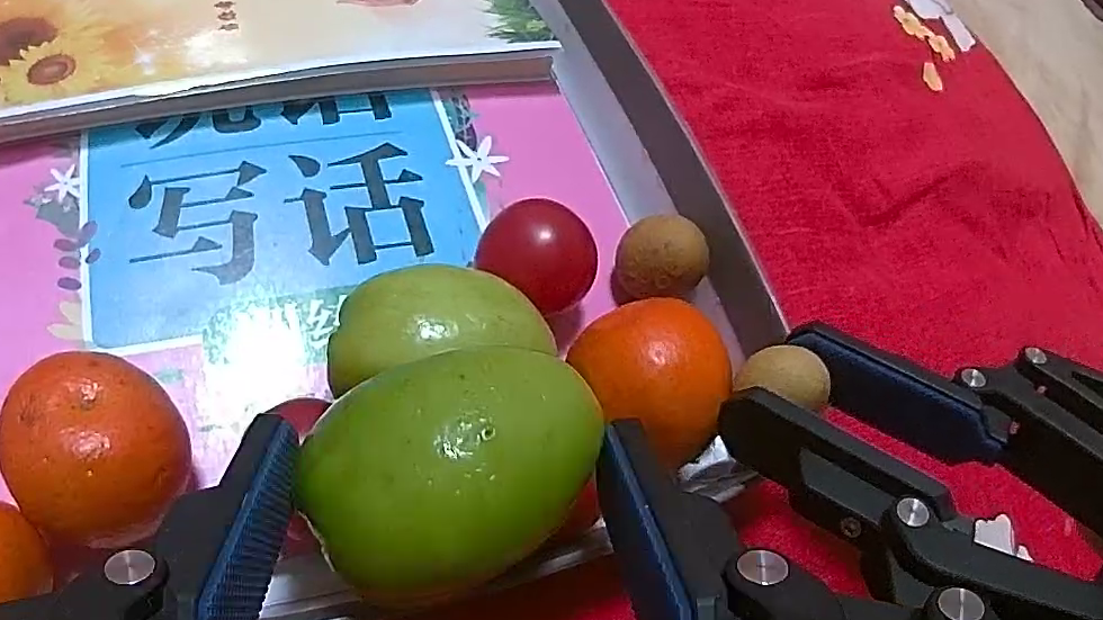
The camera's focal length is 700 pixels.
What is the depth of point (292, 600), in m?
0.14
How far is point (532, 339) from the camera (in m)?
0.15
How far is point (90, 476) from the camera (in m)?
0.11
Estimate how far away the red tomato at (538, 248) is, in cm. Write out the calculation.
True span ≈ 3.0 cm
Endpoints: (494, 218), (591, 285)
Apparent span = √((591 − 494)² + (285 − 218)²) = 118 px
Distance = focal length × true span / apparent span = 700 × 3.0 / 118 = 17.8 cm
